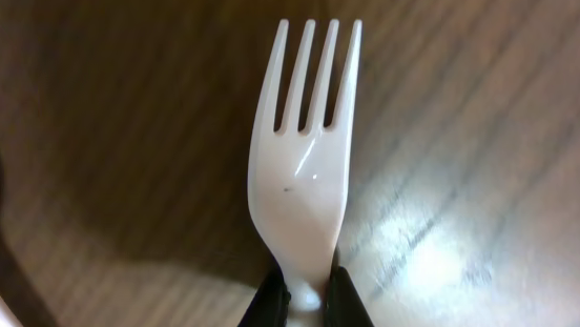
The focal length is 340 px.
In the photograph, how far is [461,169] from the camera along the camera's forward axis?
87 millimetres

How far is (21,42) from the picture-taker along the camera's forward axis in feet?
0.253

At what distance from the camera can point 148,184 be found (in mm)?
88

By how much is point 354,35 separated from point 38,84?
0.073 meters

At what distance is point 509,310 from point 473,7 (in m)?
0.088

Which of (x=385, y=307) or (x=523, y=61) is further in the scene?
(x=385, y=307)

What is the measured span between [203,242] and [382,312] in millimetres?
57

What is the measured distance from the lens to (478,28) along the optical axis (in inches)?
3.01

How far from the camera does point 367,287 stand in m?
0.098

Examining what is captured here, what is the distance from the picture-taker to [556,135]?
8.4cm

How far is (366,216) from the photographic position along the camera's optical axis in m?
0.091

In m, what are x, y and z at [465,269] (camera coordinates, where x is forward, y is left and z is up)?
(0.096, -0.051, -0.031)

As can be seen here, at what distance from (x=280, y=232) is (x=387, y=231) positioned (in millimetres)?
30

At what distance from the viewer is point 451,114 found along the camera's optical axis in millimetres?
82

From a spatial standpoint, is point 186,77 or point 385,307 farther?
point 385,307

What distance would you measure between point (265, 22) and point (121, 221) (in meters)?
0.062

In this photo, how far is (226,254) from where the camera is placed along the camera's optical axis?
3.70 inches

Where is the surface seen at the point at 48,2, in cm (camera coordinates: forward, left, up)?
(7.5, 5.1, 3.4)

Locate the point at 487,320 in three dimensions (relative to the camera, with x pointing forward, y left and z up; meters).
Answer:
(0.102, -0.061, -0.049)

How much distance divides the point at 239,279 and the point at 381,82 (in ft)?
0.214
